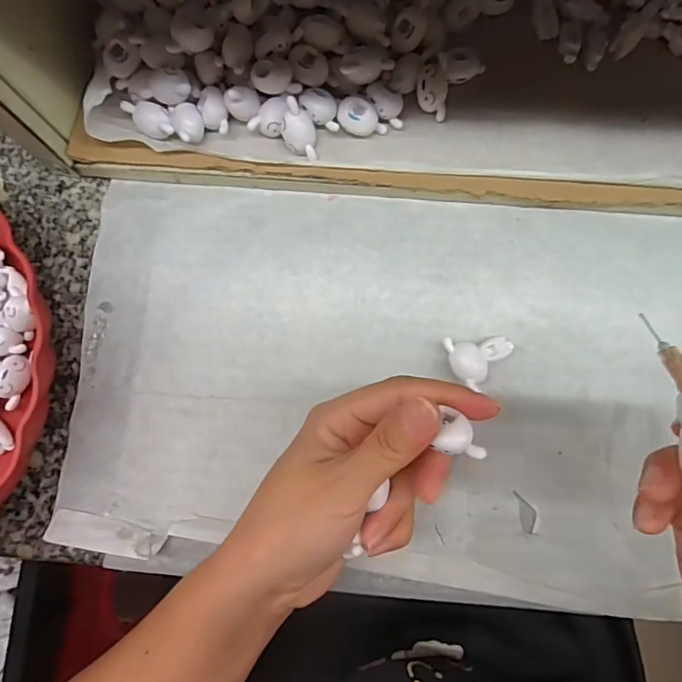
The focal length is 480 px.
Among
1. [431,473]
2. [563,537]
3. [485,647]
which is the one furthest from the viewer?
[485,647]

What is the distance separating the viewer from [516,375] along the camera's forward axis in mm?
265

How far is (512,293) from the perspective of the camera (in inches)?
10.74

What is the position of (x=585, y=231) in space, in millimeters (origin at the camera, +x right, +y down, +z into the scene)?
(141, -64, 277)

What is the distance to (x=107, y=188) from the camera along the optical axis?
0.298 m

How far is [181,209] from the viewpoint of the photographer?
0.292m

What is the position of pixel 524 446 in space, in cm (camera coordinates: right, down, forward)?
(9.8, 5.7, 25.8)

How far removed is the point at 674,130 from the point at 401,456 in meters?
0.251

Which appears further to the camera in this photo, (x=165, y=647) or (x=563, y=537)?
(x=563, y=537)

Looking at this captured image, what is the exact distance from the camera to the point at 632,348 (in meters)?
0.264

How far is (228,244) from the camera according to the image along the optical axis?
0.286 m

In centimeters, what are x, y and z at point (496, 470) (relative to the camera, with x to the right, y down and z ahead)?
(8.3, 6.9, 25.6)

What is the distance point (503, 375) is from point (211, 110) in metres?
0.220

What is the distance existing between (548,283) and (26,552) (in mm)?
326

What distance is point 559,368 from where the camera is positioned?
0.868 ft

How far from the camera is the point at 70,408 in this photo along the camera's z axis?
0.903 feet

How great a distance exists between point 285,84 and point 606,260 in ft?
0.673

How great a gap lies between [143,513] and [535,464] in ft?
0.695

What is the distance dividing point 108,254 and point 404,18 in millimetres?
217

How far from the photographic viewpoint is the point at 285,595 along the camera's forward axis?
196 millimetres

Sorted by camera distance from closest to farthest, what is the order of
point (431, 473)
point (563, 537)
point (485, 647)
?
point (431, 473) < point (563, 537) < point (485, 647)

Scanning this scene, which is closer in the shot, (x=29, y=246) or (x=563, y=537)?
(x=563, y=537)
